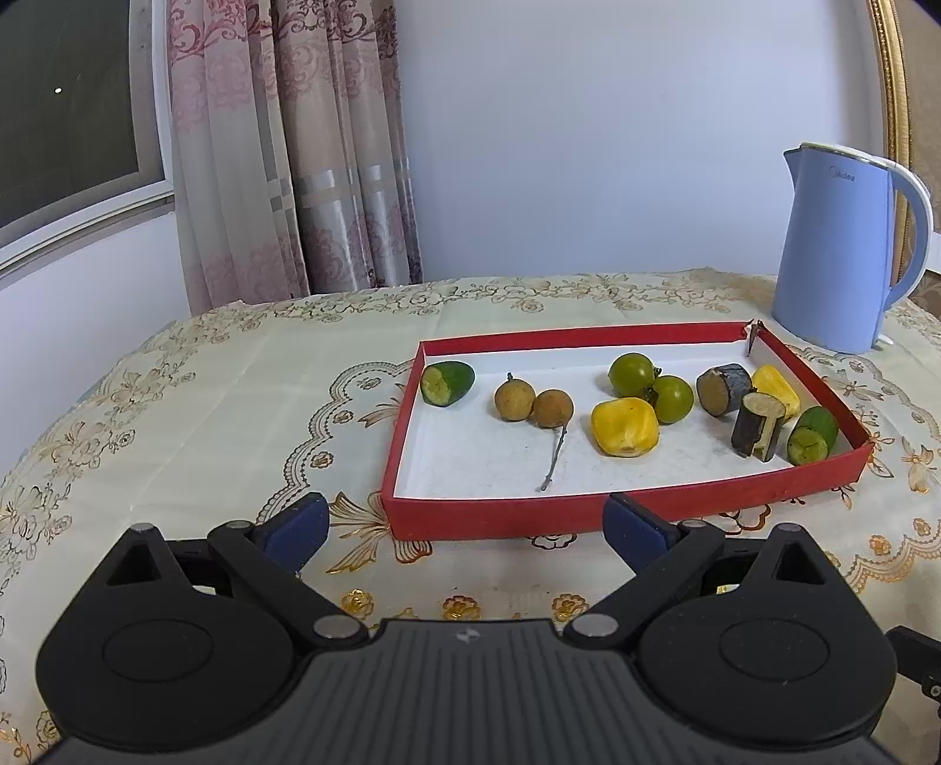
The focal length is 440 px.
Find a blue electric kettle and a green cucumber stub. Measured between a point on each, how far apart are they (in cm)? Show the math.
Blue electric kettle: at (834, 296), depth ≈ 35.4 cm
Green cucumber stub: at (446, 381), depth ≈ 32.7 cm
Difference in the image plane ≈ 43.5 cm
Depth difference = 35.4 - 32.7 = 2.7 cm
Distance = sqrt(difference in the image plane^2 + depth difference^2) = sqrt(43.5^2 + 2.7^2) = 43.6 cm
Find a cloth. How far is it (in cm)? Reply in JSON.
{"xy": [246, 407], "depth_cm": 37.0}
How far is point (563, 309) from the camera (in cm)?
48.6
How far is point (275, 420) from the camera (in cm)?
34.9
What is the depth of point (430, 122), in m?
1.101
